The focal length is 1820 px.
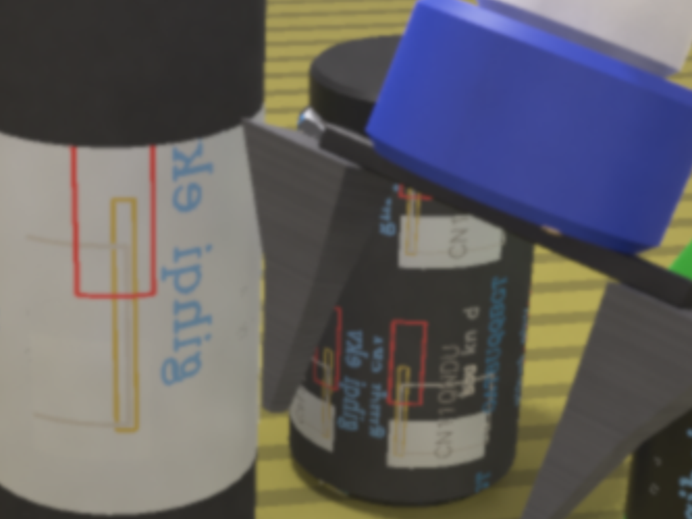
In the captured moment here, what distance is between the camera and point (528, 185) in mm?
367

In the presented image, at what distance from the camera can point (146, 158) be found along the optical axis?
492 millimetres

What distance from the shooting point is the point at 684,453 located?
1.829 feet

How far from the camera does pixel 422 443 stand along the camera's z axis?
605mm

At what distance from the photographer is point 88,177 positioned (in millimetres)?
492

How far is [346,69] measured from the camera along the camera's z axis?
588mm

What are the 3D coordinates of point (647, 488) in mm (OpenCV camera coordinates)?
(94, 72, 573)

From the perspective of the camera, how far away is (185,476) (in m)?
0.54

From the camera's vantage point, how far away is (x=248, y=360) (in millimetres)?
545

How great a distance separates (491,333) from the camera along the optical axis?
1.964 ft
